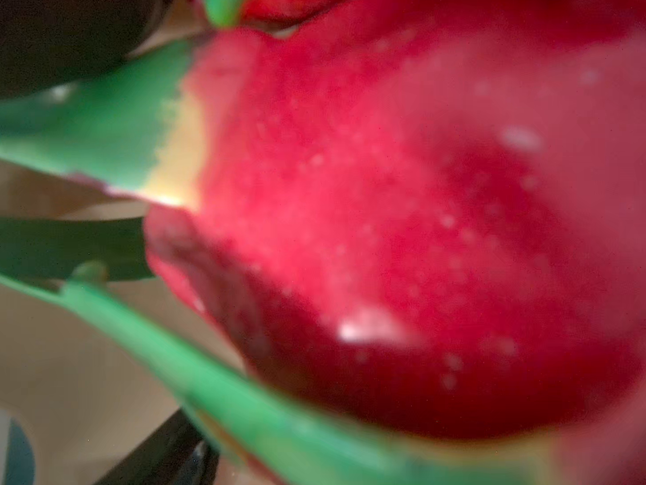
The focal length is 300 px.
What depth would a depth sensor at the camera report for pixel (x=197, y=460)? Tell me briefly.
Judging by eye, pixel (x=197, y=460) is 9.0 cm from the camera.
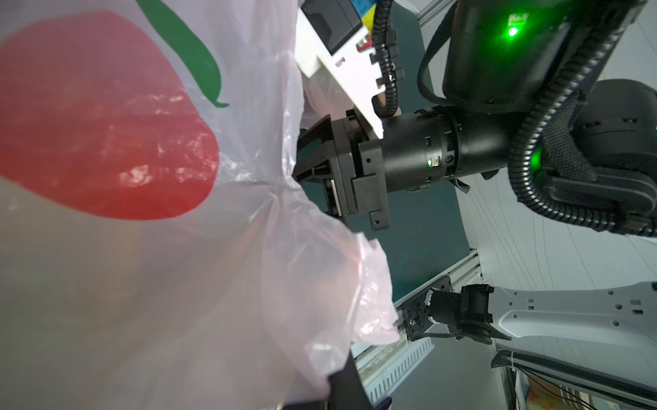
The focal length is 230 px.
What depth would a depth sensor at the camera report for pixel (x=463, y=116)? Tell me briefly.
Judging by eye, pixel (x=463, y=116) is 16.4 cm from the camera.
